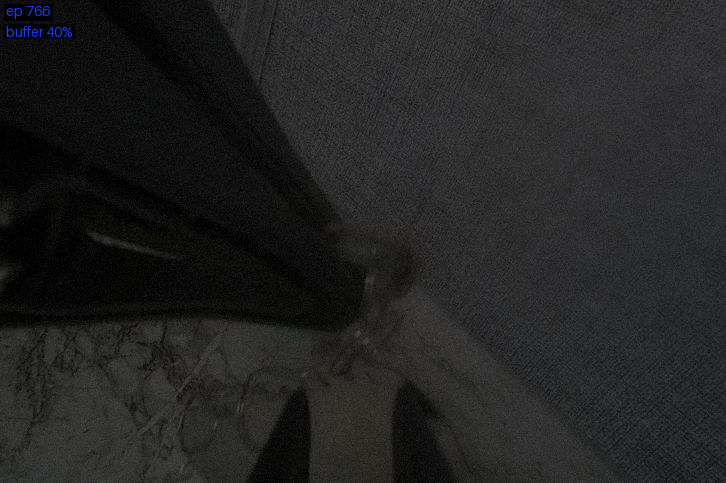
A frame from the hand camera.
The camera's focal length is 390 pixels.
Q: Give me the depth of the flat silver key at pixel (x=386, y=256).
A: 3.3 in
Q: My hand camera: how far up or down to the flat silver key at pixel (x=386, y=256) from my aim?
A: Up 1.5 in
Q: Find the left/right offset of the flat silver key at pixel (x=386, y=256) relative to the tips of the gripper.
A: Right 0.3 in
